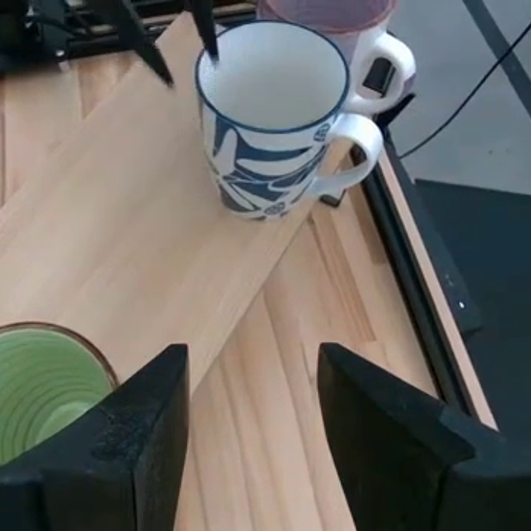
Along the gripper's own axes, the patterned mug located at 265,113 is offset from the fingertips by 2 cm right, 4 cm up and 19 cm forward.
